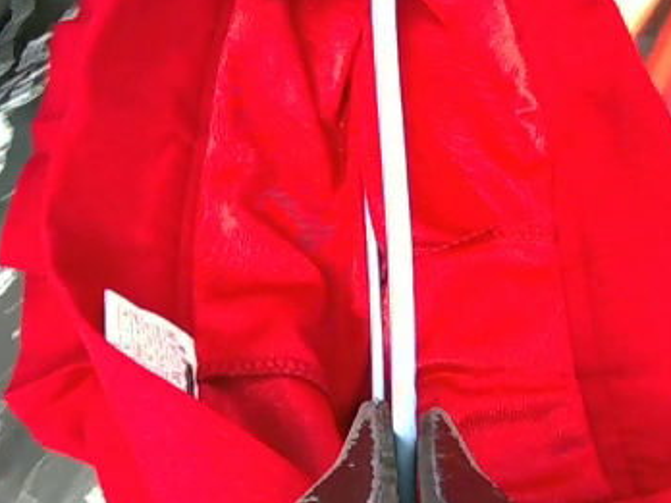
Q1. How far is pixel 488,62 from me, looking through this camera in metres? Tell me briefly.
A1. Depth: 0.228 meters.

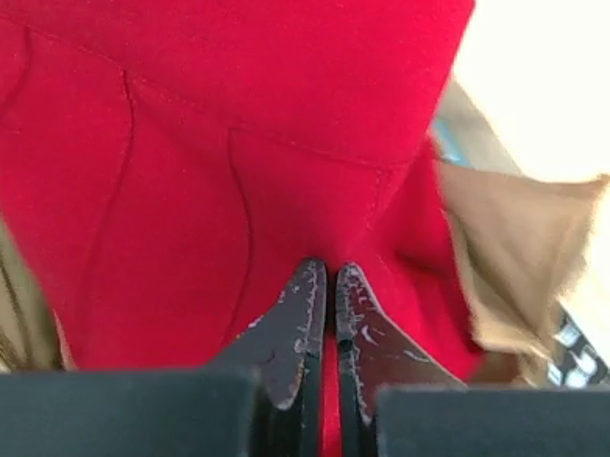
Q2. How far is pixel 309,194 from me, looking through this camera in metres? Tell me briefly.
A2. Depth: 0.162 meters.

